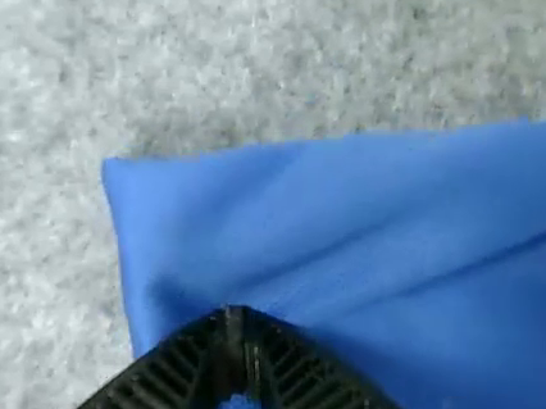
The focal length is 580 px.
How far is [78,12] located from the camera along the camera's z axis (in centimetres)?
11.1

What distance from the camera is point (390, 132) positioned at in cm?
11.5

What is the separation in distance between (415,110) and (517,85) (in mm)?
20

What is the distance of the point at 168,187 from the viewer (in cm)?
11.3

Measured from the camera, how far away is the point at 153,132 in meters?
0.114

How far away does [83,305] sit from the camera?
4.61 inches

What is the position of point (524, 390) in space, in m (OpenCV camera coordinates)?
(0.052, 0.038, 0.119)

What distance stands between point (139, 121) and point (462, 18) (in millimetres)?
65

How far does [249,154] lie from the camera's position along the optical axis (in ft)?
0.372

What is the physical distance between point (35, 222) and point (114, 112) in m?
0.027

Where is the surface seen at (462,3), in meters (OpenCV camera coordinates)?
(0.036, -0.038, 0.113)

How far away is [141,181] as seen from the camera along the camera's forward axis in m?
0.113

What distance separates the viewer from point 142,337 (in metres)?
0.117

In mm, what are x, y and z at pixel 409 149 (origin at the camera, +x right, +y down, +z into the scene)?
(26, -11, 114)

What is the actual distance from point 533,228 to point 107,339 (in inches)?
3.47

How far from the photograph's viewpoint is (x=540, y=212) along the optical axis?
0.115 metres
